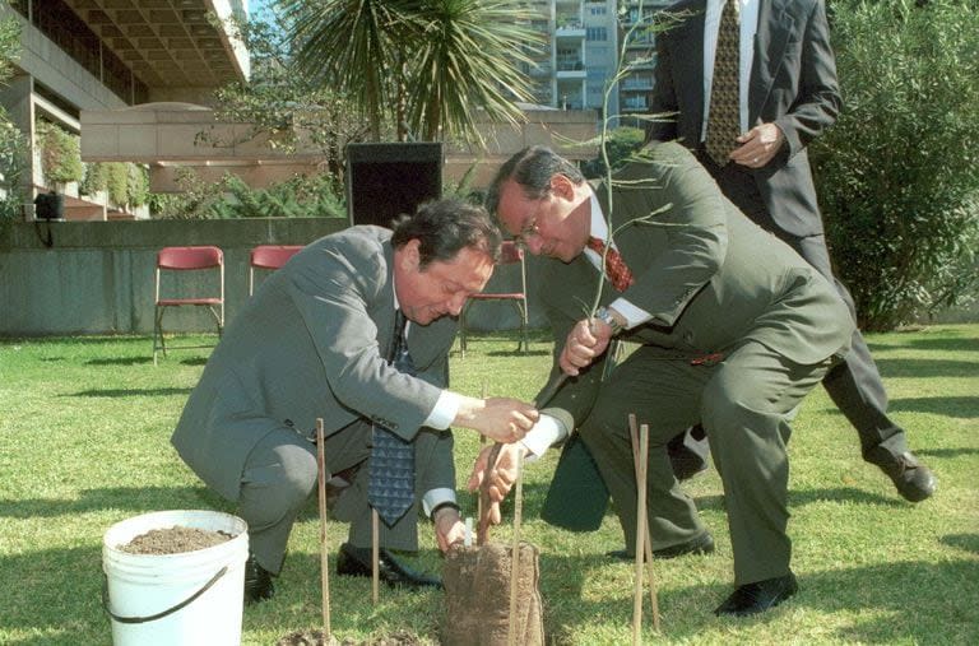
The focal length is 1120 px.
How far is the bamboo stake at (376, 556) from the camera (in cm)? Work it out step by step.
Edge pixels: (376, 510), (376, 605)
Actual size ~ 26.2 cm
Apparent size = 605 - 510 = 95 px
Depth = focal length * actual size / apparent size = 1120 * 26.2 / 95 = 308.9 cm
